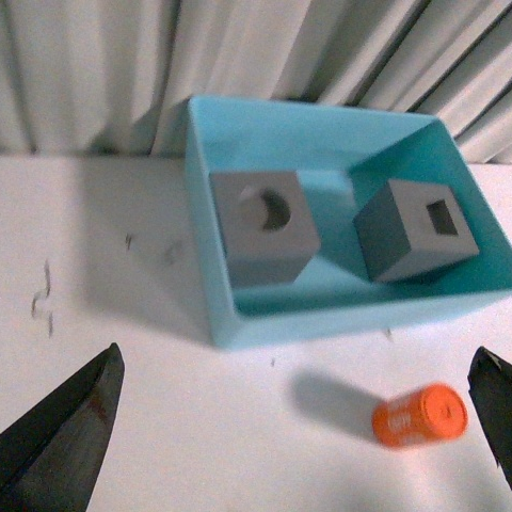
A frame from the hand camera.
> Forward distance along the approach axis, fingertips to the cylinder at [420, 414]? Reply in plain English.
Counting only the direction the gripper points, the cylinder at [420, 414] is ahead of the jaw tips by 0.161 m.
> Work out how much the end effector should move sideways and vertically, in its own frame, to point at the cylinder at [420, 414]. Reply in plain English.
The alignment correction needed for the cylinder at [420, 414] in gripper coordinates is 0.133 m right and 0.213 m down.
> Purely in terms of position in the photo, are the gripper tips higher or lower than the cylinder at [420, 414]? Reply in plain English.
In the photo, the gripper tips appear higher than the cylinder at [420, 414].
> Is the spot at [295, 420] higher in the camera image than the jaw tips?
No.
